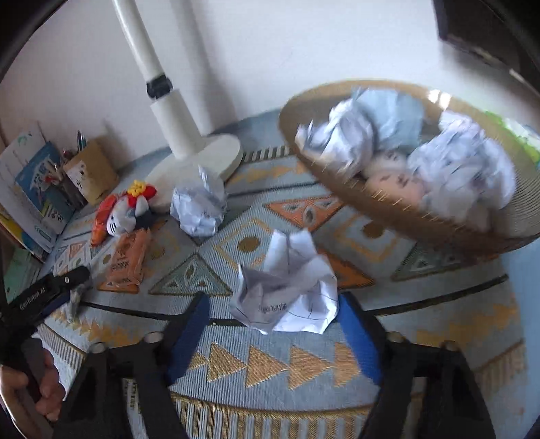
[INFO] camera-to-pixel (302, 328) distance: 4.3 inches
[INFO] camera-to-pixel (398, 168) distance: 5.7 inches
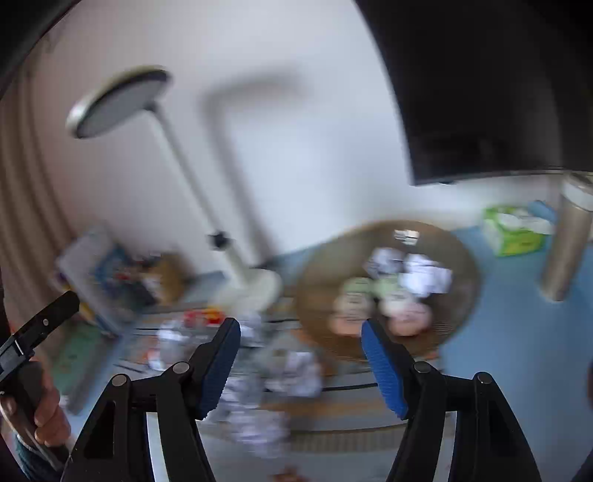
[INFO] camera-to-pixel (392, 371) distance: 2.8 inches
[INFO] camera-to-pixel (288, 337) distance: 13.9 inches
